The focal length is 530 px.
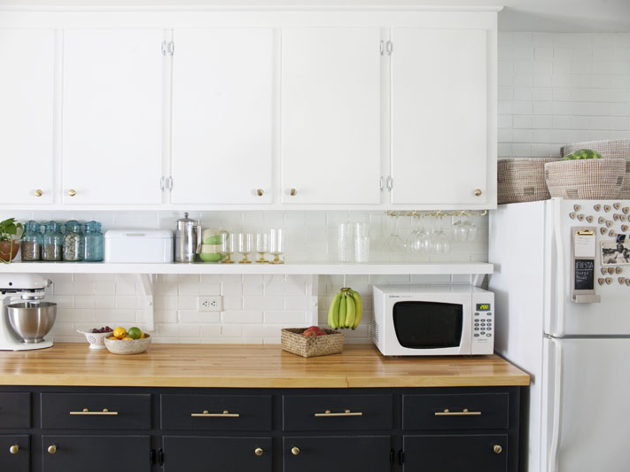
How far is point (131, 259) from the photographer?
2.61 metres

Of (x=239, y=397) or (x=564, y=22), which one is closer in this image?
(x=239, y=397)

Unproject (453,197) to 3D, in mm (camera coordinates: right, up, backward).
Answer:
(650, 183, -2505)

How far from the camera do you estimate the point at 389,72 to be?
251 centimetres

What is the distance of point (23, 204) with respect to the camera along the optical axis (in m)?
2.51

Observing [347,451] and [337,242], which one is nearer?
[347,451]

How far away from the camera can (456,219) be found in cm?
288

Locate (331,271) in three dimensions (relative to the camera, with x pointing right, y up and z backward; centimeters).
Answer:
(8, -17, -255)

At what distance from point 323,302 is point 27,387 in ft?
4.70

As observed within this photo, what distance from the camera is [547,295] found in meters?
2.12

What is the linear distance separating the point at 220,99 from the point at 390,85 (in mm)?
803

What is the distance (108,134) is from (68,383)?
1.14 meters

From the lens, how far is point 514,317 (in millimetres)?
2439

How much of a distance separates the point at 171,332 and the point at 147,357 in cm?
32

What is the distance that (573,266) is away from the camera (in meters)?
2.09

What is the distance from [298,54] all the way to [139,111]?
0.79 meters

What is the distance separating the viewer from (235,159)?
249 centimetres

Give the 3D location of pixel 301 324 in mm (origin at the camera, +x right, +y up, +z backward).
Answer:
(-72, -476, -2855)

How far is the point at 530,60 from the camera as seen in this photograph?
9.42ft

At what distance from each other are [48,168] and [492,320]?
7.25 ft
